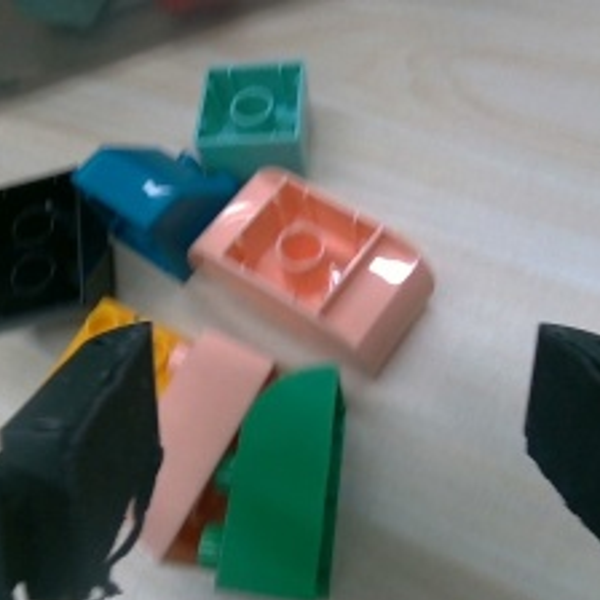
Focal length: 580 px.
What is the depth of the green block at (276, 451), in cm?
11.3
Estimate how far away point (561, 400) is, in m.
0.087
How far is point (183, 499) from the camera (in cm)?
11.9
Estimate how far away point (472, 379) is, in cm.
15.4
